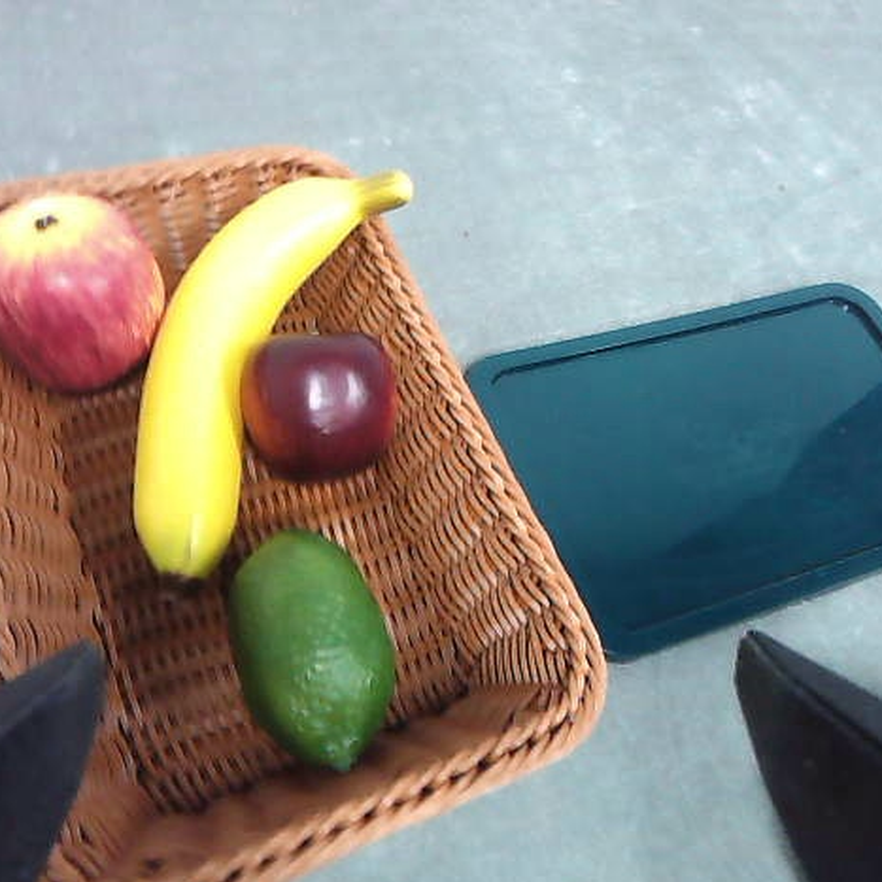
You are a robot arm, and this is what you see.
[request] To nudge the banana with the gripper, which way should the gripper head, left or right, from the camera's view?
A: right
B: left
[reply] B: left
[request] Making a two-panel strip of the banana and the red apple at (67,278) arranged as they are in the photo, which panel goes on the left, the red apple or the banana?
A: the banana
B: the red apple
[reply] B: the red apple
[request] Would at least one of these be false in the camera view: 'the red apple is right of the gripper', 'the gripper is left of the red apple'?
A: yes
B: no
[reply] A: yes
[request] Which side edge, right or left, would the brown wicker basket at (193,811) leave the frame through if it took the longest horizontal path out?
A: left
B: right
[reply] B: right
